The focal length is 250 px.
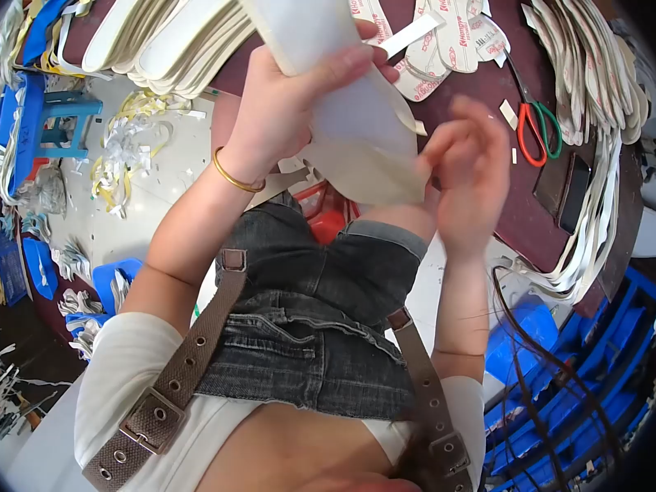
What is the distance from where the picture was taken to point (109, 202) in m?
0.991

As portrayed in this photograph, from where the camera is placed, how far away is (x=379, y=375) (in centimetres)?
19.8

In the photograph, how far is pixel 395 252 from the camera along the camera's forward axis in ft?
1.462

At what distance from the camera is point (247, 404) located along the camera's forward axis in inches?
5.98

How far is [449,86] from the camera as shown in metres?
0.267

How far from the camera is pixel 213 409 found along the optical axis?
0.434 feet

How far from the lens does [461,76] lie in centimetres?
25.9

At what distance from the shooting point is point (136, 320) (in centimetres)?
15.9

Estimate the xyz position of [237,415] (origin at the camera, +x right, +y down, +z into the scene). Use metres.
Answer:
(-0.061, 0.121, 0.140)

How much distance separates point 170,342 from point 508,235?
20.21 inches

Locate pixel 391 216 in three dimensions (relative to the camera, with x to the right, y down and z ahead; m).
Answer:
(0.113, -0.051, 0.435)

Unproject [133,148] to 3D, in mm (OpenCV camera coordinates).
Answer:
(-973, -491, 917)

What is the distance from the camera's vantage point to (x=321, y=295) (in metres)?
0.350

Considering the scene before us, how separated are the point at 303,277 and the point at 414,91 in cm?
30.2

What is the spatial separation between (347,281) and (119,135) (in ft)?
4.239
